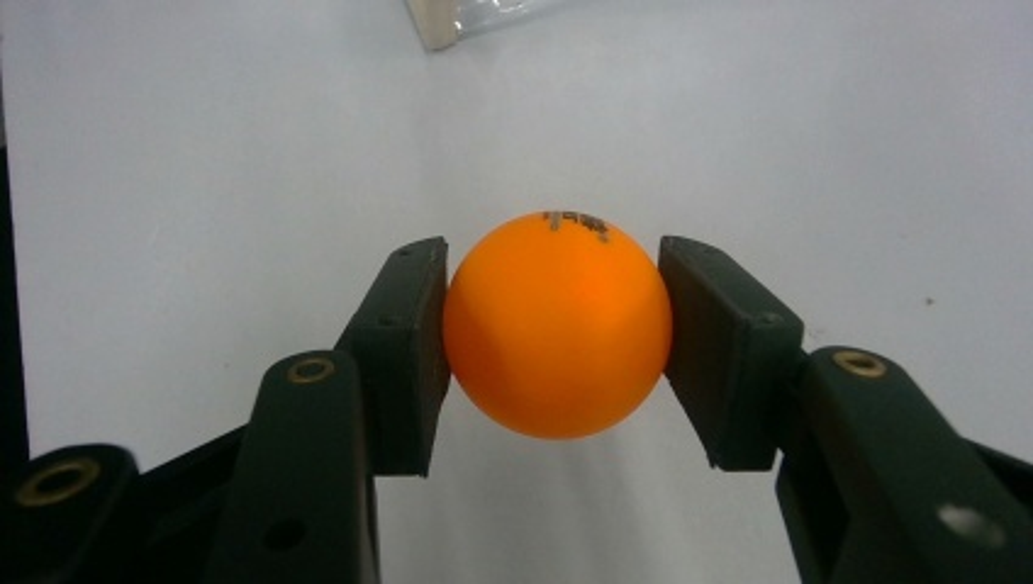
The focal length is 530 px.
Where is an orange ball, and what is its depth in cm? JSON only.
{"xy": [556, 324], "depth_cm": 8.9}
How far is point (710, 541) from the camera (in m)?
0.147
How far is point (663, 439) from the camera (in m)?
0.153
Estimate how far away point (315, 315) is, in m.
0.170
